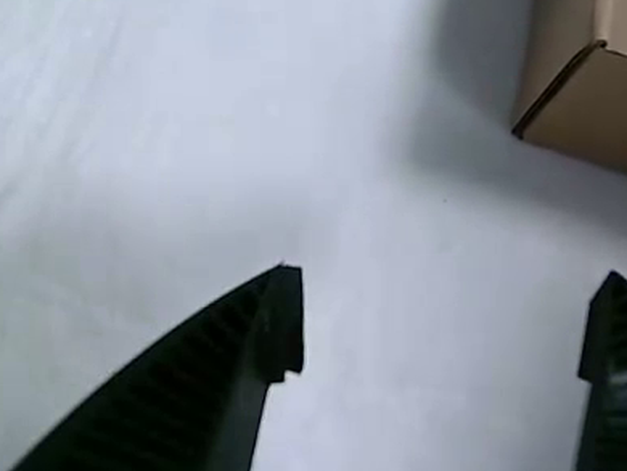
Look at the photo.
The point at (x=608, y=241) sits 21 cm from the camera.
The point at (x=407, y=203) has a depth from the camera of 21 cm.
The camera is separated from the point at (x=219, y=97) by 21 cm.
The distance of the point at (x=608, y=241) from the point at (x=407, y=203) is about 6 cm.
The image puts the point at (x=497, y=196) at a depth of 21 cm.
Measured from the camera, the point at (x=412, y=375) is 19 cm away.
